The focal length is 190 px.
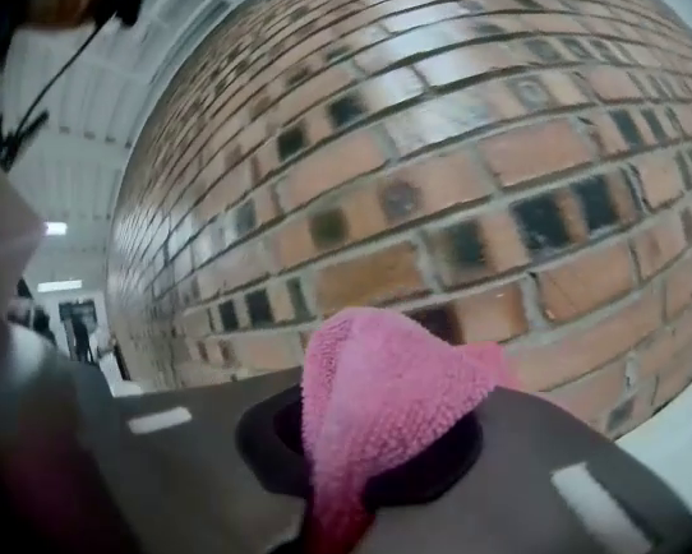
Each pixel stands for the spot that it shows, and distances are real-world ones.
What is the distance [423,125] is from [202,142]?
409 mm

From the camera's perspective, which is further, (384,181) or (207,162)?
(207,162)

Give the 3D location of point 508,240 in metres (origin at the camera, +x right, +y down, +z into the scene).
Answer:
(0.124, -0.027, 0.116)

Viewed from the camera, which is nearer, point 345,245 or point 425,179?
point 425,179

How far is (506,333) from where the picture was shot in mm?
123

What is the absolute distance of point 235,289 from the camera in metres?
0.252

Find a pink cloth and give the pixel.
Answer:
(383,410)

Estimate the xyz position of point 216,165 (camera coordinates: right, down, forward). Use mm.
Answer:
(-218, -179, 261)

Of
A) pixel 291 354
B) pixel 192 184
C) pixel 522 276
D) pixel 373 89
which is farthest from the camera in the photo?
pixel 192 184

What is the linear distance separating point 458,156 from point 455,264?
9.1cm

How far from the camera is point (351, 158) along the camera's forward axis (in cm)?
16.4

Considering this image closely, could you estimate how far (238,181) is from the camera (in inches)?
9.29

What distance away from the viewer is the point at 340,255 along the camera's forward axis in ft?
0.584

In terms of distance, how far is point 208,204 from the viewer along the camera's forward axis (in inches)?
10.72

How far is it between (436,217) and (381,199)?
49 mm

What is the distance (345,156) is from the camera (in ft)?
0.546

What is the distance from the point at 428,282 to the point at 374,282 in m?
0.046

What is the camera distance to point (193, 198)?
299 mm
